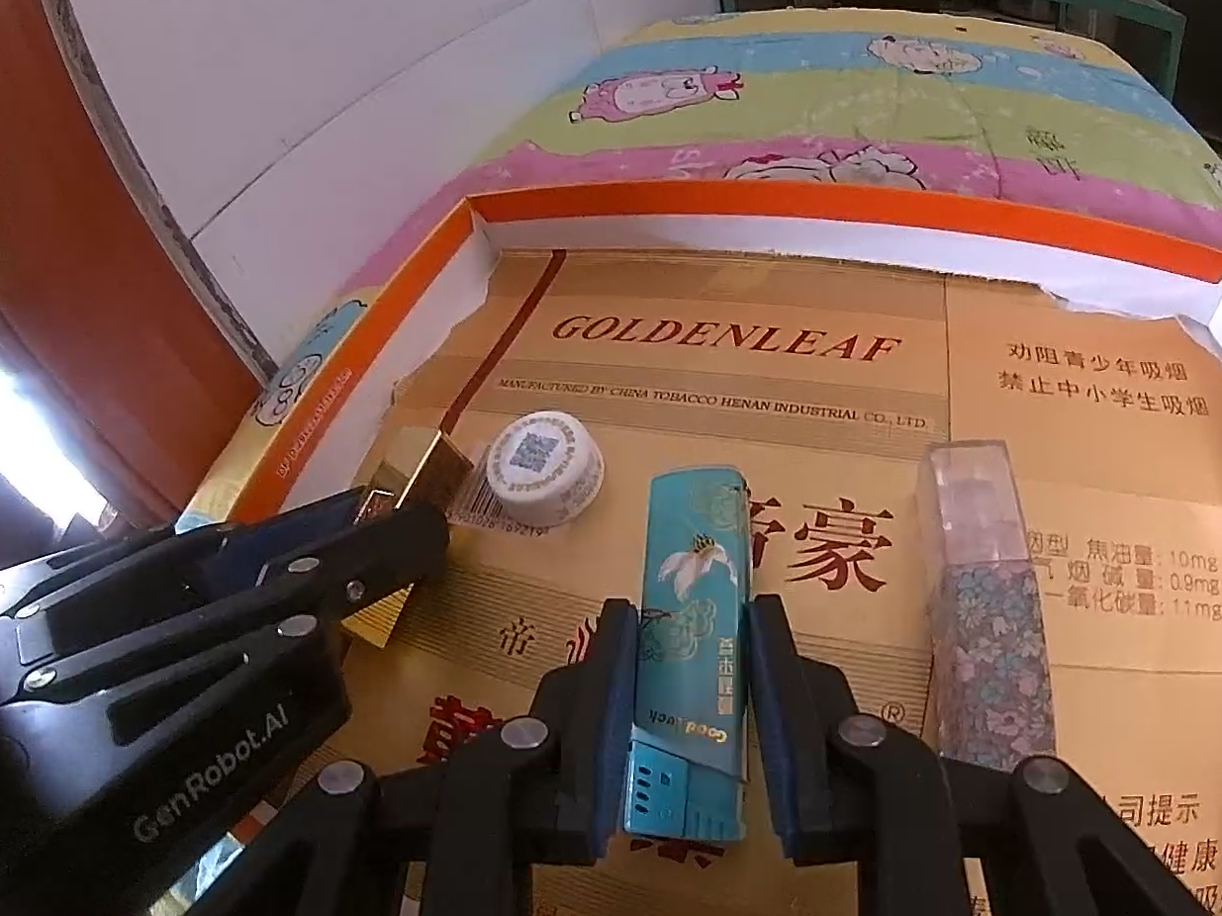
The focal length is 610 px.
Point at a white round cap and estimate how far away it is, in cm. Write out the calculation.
Location: (544, 461)
Opposite edges: (497, 497), (591, 439)
Span in pixels = √((591 - 497)² + (497 - 439)²) = 110 px
Actual span ≈ 2.8 cm
Depth = focal length × actual span / span in pixels = 610 × 2.8 / 110 = 15.5 cm
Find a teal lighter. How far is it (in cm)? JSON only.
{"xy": [688, 738], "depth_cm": 10.3}
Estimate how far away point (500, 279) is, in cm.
23.2
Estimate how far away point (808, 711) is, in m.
0.082
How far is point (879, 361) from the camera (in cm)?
17.1
